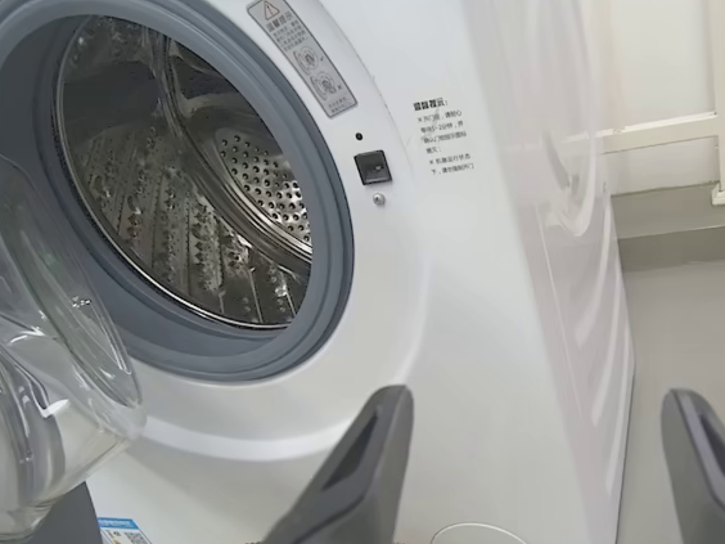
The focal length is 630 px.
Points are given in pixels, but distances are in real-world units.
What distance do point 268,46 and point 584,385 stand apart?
0.35 m

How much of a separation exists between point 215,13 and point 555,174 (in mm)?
255

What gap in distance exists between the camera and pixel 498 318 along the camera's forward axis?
433 millimetres

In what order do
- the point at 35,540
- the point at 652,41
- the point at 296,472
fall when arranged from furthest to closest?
the point at 652,41 > the point at 296,472 > the point at 35,540

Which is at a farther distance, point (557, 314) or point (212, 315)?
point (212, 315)

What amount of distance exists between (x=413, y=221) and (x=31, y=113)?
32.8 centimetres

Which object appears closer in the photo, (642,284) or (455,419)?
(455,419)

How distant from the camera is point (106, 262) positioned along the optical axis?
2.095 ft

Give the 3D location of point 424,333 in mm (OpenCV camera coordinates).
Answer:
(44, 45, 465)

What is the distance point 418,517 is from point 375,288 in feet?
0.73

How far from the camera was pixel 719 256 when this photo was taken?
104.1 cm

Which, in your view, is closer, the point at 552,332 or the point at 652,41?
the point at 552,332

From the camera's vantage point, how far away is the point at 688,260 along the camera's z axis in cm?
106.9

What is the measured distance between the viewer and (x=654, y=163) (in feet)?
3.80

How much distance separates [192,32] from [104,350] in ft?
0.66

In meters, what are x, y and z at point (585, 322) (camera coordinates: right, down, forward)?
(0.194, 0.045, 0.541)

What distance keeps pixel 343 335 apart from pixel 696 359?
1.869ft

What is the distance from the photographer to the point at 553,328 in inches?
17.37

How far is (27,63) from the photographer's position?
1.757 ft

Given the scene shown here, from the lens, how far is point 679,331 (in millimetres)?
903

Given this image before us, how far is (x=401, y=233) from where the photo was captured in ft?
1.48

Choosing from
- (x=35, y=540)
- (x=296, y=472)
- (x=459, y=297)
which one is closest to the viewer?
(x=35, y=540)

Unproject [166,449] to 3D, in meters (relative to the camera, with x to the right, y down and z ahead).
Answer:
(-0.180, 0.168, 0.649)
